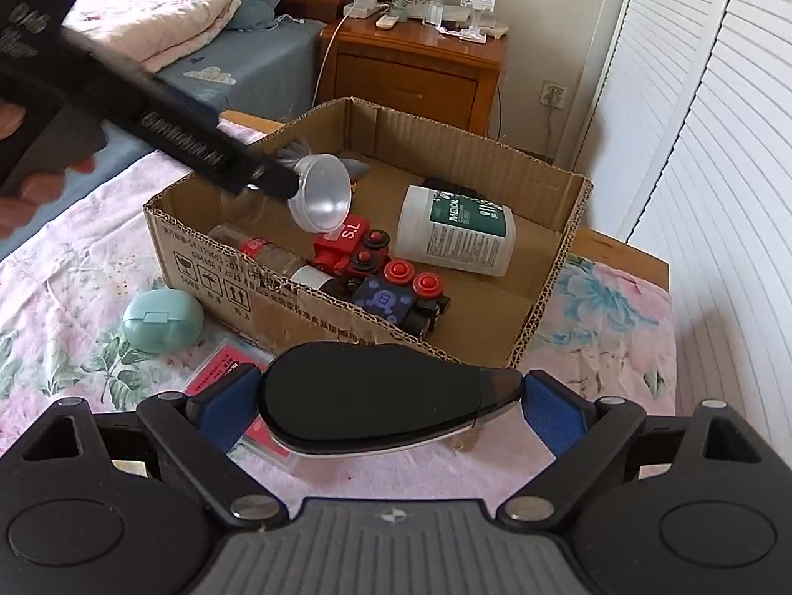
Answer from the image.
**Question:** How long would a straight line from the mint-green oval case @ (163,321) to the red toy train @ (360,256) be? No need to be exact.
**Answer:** 139 millimetres

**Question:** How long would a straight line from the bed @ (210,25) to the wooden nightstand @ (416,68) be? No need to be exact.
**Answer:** 535 millimetres

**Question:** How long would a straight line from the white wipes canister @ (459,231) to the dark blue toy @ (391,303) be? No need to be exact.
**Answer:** 75 millimetres

